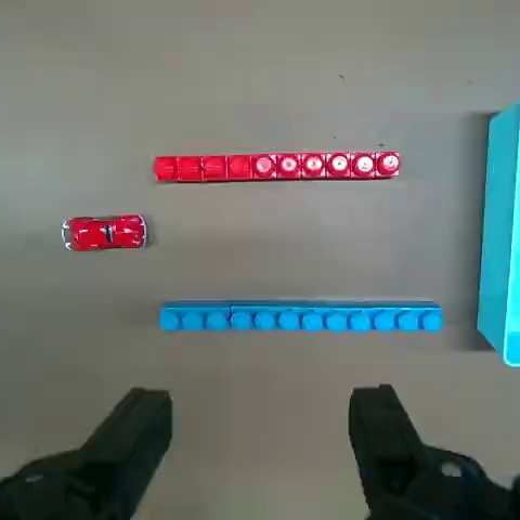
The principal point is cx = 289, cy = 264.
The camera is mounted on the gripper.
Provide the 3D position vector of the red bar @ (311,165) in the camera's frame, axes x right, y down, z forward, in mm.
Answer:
27, -123, 520
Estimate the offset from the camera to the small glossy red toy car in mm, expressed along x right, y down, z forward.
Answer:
-271, -41, 553
